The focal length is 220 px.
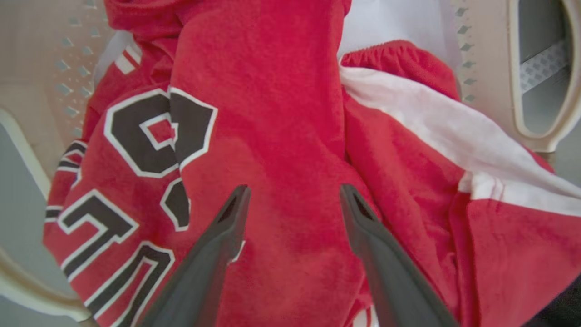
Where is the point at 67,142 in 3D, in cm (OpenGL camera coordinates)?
(-13.2, 1.8, -12.4)

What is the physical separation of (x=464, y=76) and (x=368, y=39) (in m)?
0.08

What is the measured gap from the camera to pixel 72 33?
128 mm

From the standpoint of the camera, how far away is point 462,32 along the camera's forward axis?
154mm

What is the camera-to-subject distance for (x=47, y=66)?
4.65 inches

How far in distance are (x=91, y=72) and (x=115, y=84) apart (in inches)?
0.68

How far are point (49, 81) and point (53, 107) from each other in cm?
1.5

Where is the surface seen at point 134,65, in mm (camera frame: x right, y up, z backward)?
(-114, 79, -156)

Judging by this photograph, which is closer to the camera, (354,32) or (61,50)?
(61,50)

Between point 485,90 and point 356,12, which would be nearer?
point 485,90

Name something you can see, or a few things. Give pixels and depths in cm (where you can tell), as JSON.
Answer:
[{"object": "basket", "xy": [489, 91], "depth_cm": 14.9}, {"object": "clothing", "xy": [273, 114]}]

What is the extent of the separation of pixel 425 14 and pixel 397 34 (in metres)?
0.02

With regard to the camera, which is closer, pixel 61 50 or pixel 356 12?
pixel 61 50

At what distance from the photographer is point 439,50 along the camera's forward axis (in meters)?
0.17

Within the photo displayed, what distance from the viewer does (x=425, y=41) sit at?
7.04 inches

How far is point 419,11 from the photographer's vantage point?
175 mm

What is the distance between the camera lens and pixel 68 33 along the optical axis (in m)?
0.13

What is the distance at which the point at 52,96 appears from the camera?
120 millimetres
